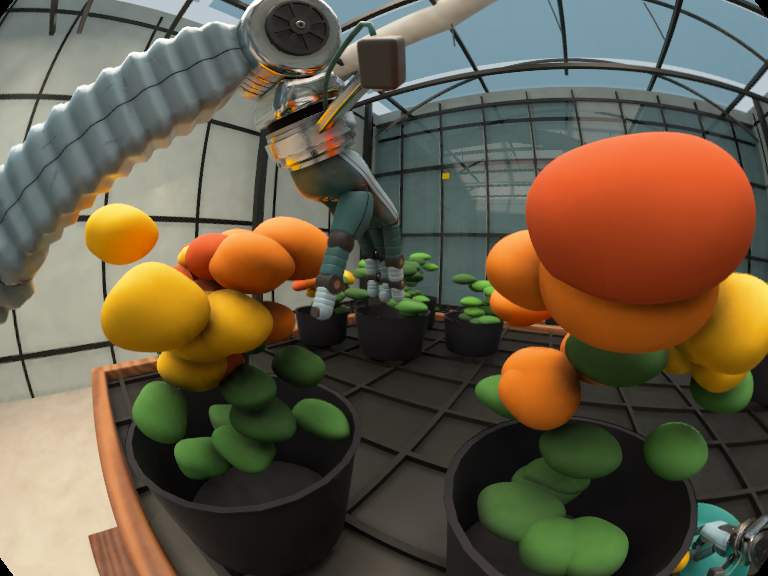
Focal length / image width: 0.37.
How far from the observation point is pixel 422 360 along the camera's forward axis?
3.881 ft

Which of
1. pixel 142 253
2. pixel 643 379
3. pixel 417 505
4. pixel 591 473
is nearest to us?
pixel 643 379

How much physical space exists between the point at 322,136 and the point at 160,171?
3187 millimetres

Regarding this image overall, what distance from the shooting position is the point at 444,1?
6.332 ft

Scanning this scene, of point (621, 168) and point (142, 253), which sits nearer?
point (621, 168)

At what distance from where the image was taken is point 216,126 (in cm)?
252.9

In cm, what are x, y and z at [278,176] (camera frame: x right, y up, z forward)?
(-141.8, 149.8, 342.2)

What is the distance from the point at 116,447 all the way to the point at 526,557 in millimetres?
722

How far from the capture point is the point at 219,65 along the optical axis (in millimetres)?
98

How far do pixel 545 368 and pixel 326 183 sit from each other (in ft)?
0.731

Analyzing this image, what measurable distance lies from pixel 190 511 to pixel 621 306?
341 mm

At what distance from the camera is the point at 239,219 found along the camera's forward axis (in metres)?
3.027

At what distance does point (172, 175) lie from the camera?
7.301 feet

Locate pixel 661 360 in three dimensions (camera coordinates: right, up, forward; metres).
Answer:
(0.204, -0.053, 0.132)

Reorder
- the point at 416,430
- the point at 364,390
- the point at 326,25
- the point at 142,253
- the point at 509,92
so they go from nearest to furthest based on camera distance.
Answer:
the point at 326,25 < the point at 142,253 < the point at 416,430 < the point at 364,390 < the point at 509,92

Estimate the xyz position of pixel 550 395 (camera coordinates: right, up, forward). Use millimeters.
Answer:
(131, -84, 185)

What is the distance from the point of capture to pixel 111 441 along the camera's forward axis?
1.123 feet

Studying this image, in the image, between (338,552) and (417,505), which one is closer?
(338,552)

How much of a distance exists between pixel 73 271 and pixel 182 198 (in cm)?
140.6

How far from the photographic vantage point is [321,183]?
17.7cm

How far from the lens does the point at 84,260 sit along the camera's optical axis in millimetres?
1538

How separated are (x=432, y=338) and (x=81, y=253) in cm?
307.9
